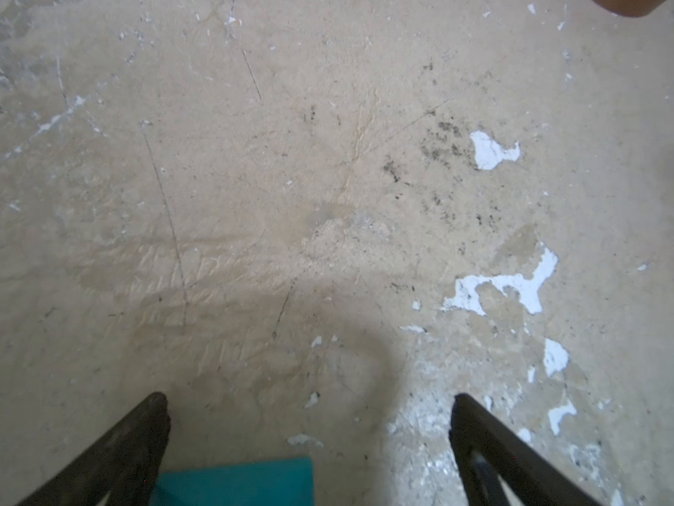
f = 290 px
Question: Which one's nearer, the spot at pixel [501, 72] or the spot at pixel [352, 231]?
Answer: spot at pixel [352, 231]

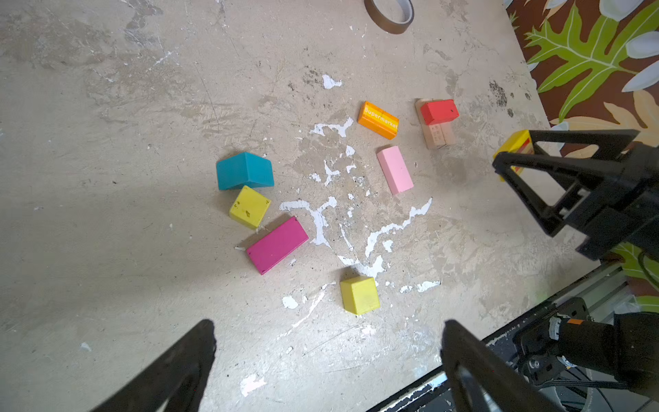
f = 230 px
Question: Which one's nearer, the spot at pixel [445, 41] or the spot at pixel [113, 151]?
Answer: spot at pixel [113, 151]

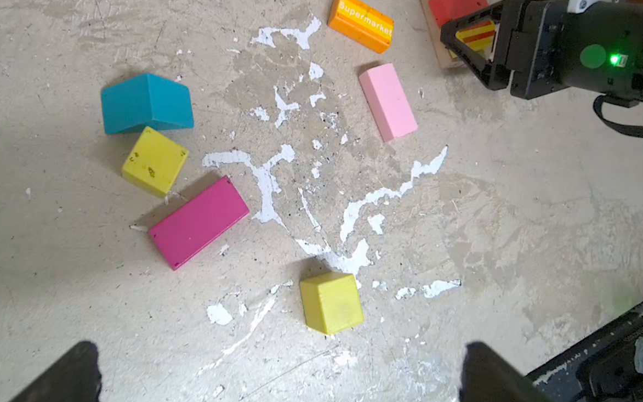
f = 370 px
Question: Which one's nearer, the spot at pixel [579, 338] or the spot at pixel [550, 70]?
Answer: spot at pixel [550, 70]

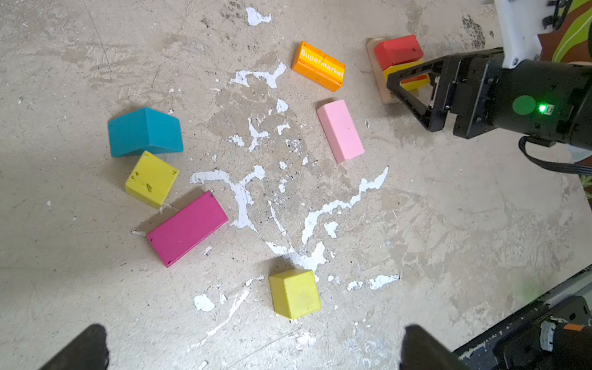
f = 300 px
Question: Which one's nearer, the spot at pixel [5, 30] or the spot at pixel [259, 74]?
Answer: spot at pixel [5, 30]

